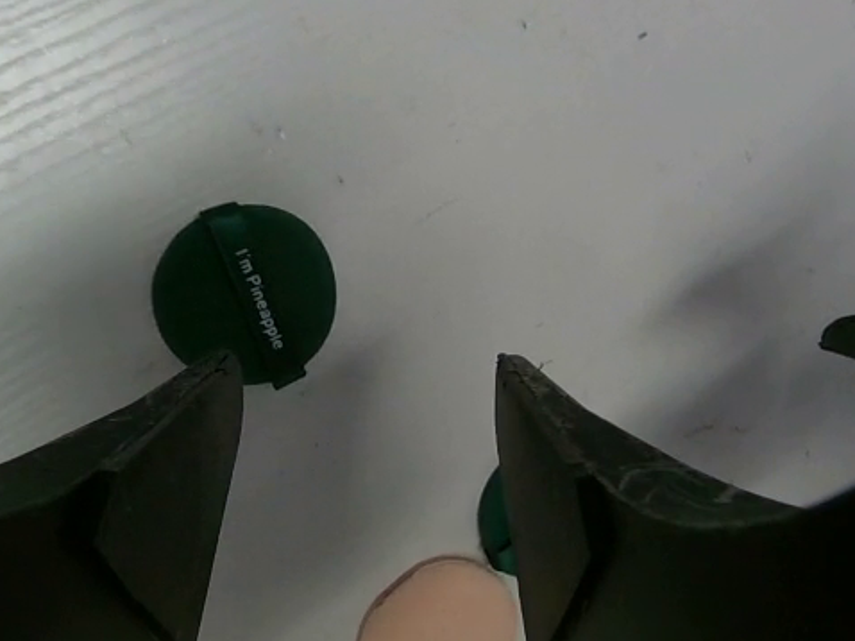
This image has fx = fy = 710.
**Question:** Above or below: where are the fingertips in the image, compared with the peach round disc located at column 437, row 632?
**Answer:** Above

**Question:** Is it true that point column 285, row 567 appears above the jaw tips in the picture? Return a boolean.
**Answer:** False

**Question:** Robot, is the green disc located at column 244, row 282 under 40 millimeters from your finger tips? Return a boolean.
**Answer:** False

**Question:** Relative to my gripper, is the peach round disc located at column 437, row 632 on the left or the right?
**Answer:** right

